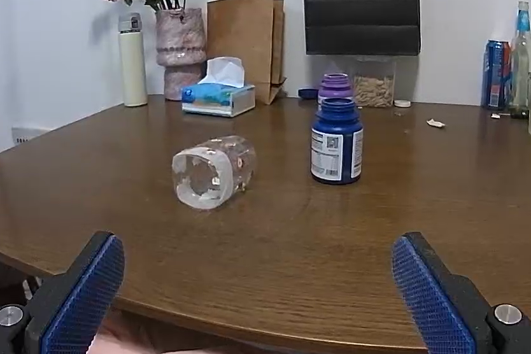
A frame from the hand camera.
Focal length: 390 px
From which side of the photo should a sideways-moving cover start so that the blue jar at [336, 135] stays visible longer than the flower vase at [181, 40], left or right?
left
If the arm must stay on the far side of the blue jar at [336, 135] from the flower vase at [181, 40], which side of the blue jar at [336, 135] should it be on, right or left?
right
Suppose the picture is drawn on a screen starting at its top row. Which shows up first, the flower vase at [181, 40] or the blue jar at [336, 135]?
the flower vase
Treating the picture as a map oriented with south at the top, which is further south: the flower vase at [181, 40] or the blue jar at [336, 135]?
the flower vase
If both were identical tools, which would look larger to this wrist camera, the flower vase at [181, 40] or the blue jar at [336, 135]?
the blue jar
